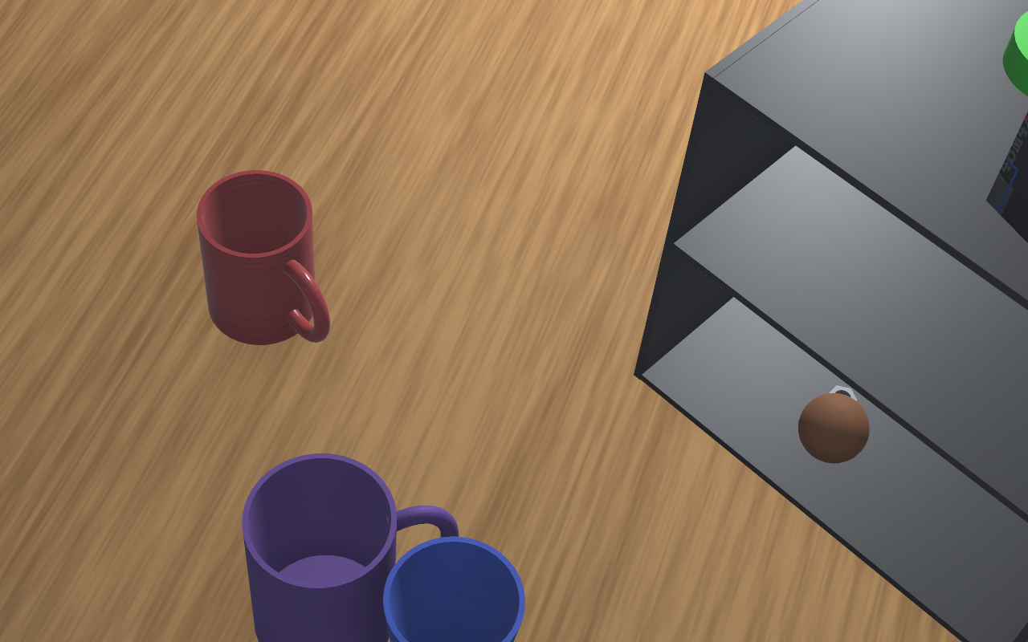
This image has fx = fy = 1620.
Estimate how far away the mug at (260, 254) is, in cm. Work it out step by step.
Physical span ≈ 11.0 cm
Opposite edges: (248, 171), (273, 343)
Span in pixels = √((273 − 248)² + (343 − 171)²) = 174 px
Depth = focal length × physical span ÷ span in pixels = 1620 × 11.0 ÷ 174 = 102.4 cm
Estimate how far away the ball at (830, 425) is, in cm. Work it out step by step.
Physical span ≈ 4.2 cm
Opposite edges: (808, 403), (858, 453)
Span in pixels = √((858 − 808)² + (453 − 403)²) = 71 px
Depth = focal length × physical span ÷ span in pixels = 1620 × 4.2 ÷ 71 = 95.8 cm
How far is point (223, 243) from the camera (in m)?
1.031
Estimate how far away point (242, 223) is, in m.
1.029
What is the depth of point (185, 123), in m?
1.135
